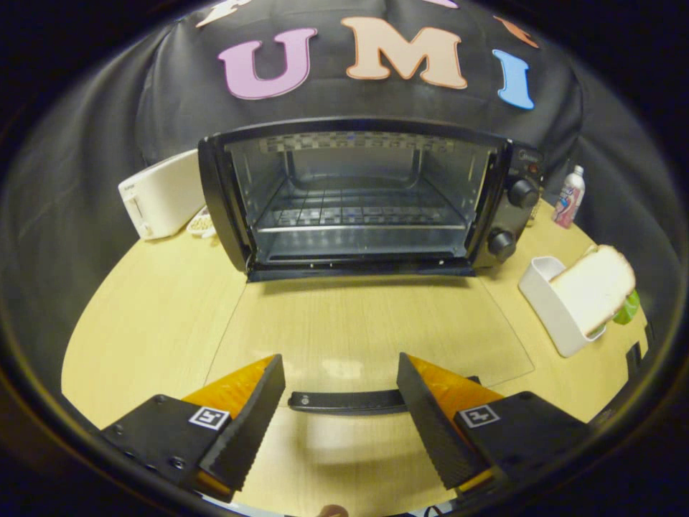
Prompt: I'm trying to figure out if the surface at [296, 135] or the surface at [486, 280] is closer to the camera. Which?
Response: the surface at [296, 135]

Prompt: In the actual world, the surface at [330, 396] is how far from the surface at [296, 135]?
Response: 9in

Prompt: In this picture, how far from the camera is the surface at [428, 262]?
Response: 10in

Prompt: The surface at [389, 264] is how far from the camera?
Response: 10in

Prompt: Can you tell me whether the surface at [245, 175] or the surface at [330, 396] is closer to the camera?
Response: the surface at [330, 396]

